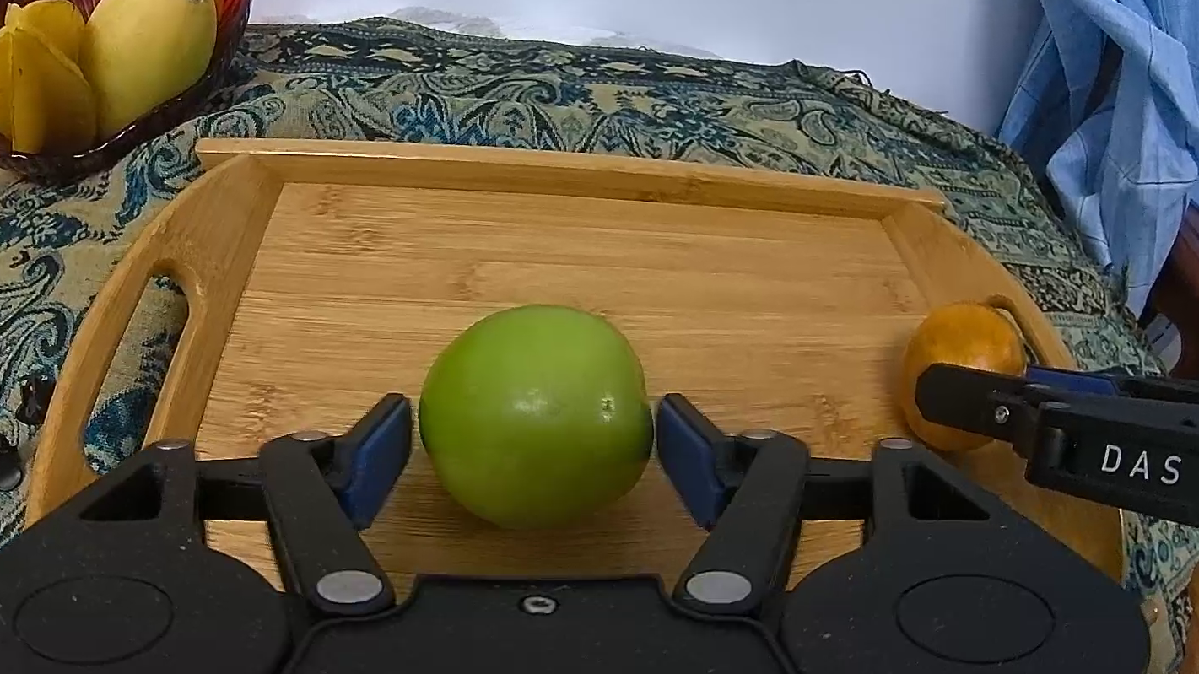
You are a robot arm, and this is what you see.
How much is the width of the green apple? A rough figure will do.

53 millimetres

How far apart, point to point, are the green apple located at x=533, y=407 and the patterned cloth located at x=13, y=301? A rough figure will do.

243 millimetres

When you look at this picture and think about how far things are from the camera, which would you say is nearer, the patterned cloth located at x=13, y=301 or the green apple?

The green apple

